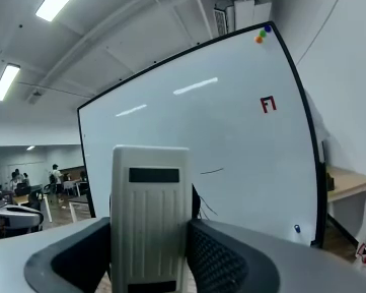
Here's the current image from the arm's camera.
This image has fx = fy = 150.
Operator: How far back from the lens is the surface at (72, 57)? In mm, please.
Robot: Estimated at 2360 millimetres.
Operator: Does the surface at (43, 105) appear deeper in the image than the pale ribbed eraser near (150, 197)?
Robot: yes
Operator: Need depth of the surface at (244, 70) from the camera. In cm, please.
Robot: About 58.1 centimetres from the camera.
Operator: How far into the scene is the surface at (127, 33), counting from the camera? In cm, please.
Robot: Maybe 238.6 centimetres.
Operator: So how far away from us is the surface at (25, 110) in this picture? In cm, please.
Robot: The surface at (25, 110) sits about 289.7 centimetres away.
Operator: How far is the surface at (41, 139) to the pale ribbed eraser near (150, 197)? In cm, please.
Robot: The distance is about 546.0 centimetres.
